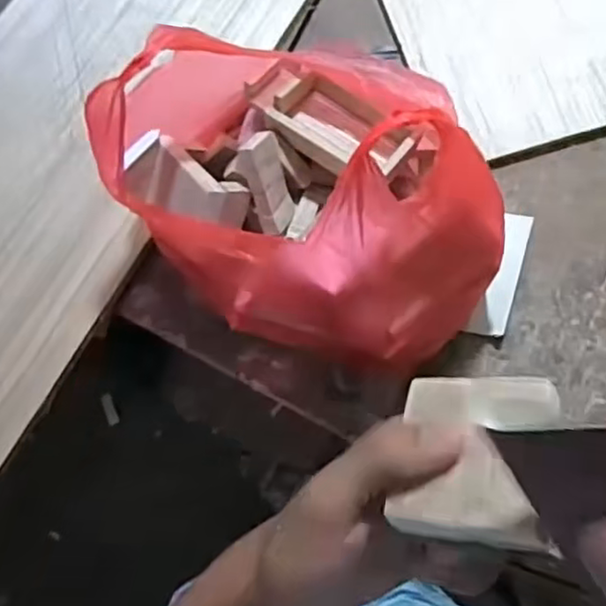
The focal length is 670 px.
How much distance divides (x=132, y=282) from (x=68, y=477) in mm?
902

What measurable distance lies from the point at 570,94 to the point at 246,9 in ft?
1.299

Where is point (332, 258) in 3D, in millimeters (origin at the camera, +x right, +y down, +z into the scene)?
(24, -37, 512)

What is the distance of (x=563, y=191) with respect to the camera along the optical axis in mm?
731

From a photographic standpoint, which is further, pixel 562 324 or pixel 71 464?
pixel 71 464

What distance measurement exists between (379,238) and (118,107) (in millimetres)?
226

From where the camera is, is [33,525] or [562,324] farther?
[33,525]

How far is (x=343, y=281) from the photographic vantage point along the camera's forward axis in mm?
528

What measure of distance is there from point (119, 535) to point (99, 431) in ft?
0.743

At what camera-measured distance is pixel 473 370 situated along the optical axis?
0.691m

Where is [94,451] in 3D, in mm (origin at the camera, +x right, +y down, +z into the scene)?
(-429, 296, 1504)

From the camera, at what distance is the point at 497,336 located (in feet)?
2.235

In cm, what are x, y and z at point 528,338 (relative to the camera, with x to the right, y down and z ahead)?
(23.7, 3.3, 69.1)

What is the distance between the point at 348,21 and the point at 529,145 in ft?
0.881

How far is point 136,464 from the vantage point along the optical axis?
154.1 cm

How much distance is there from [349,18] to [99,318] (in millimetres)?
451

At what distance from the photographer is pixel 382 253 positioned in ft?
1.774

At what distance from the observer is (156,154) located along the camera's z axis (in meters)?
0.612

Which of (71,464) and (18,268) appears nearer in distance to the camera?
(18,268)

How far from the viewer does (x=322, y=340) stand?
24.47 inches

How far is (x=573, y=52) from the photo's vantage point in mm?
734
